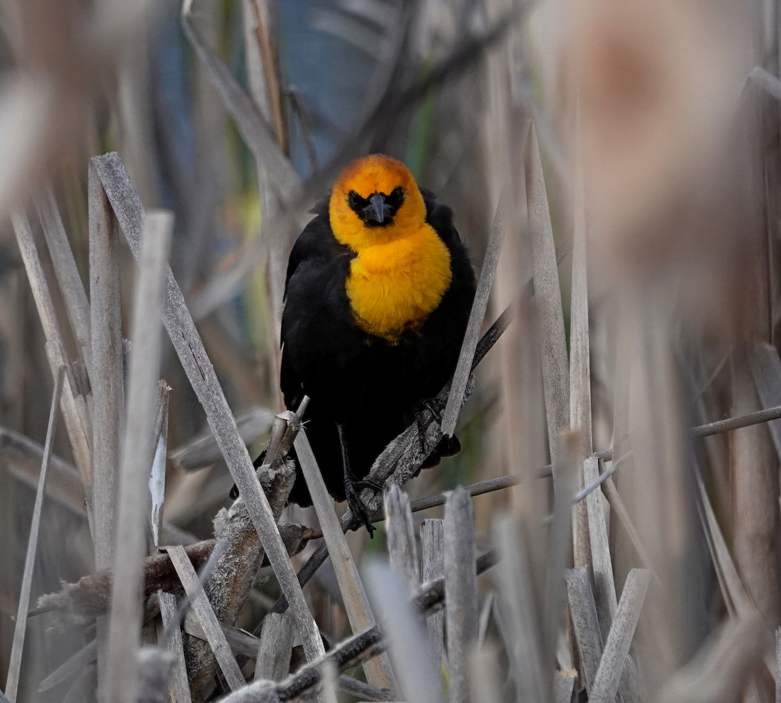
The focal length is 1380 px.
What's the spatial distance between the yellow-headed blackbird at pixel column 371, row 319 and pixel column 66, row 197? (in cm)
about 16.2 cm
Distance to pixel column 66, row 197 exceeds distance to pixel column 685, row 268 by how much? (in cm)
about 22.9 cm
Work out whether pixel column 237, row 576 or the yellow-headed blackbird at pixel column 371, row 319 is the more distant one.
the yellow-headed blackbird at pixel column 371, row 319
what depth is pixel column 435, row 351 at
(in cm)
about 70.2 cm
